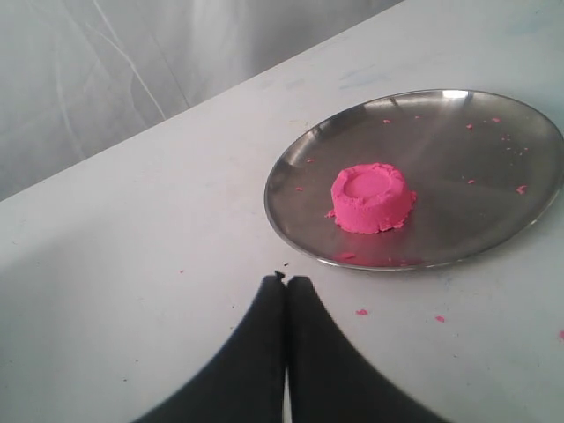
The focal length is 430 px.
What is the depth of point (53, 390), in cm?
33.9
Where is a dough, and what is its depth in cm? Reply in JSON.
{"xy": [371, 196], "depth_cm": 34.9}
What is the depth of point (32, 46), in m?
0.695
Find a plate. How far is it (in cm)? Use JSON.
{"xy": [458, 226], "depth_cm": 33.1}
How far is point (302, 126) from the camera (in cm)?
55.6
